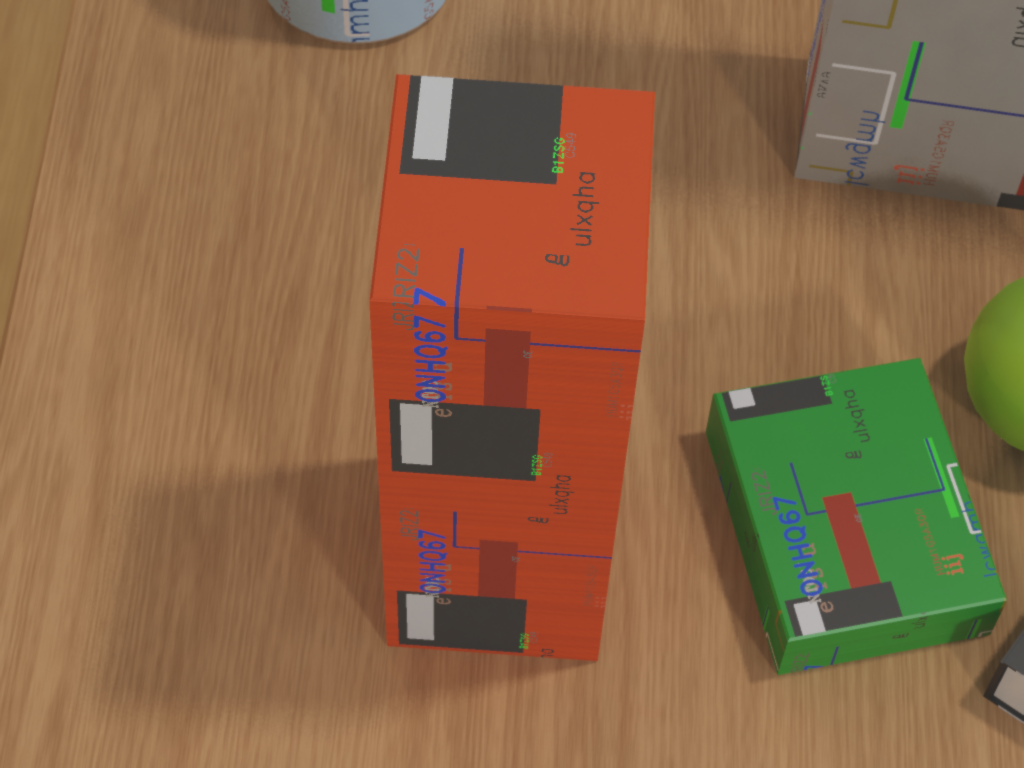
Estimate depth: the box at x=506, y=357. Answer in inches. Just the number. 22
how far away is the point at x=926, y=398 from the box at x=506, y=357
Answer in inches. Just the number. 9
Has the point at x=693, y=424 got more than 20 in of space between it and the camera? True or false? True
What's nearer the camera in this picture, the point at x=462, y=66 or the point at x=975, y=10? point at x=975, y=10
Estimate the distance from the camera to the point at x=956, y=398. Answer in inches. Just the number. 30
